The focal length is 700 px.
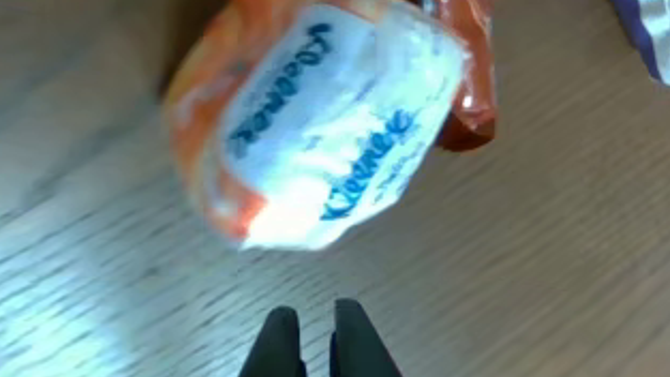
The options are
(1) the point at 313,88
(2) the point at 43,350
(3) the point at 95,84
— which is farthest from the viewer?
(2) the point at 43,350

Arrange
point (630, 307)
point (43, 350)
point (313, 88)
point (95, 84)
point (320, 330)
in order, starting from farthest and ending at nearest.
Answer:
point (630, 307)
point (320, 330)
point (43, 350)
point (95, 84)
point (313, 88)

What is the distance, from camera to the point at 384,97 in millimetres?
127

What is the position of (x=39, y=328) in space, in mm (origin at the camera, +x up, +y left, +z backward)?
(-39, 83, -196)

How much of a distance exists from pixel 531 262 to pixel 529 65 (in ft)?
0.24

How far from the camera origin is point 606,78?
231 mm

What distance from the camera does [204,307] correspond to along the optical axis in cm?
21.2

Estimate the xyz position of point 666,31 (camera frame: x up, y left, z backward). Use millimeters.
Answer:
(45, -93, -196)

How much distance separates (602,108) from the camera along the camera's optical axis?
236 mm

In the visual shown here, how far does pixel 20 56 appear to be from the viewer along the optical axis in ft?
0.55

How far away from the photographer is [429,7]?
0.464 feet

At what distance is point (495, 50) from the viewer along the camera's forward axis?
0.21 metres

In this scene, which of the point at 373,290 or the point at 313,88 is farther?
the point at 373,290

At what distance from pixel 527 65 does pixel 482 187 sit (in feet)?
0.14

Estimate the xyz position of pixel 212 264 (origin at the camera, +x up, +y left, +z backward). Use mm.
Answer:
(-22, 36, -208)

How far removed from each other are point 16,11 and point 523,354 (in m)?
0.21

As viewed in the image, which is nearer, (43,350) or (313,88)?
(313,88)

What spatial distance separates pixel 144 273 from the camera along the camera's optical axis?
0.660ft

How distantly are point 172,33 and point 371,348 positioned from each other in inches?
4.80

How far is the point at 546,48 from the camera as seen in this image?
0.22 metres

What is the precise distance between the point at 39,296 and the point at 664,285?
0.23 meters

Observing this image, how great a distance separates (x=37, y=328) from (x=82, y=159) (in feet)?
0.17

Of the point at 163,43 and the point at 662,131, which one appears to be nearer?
the point at 163,43
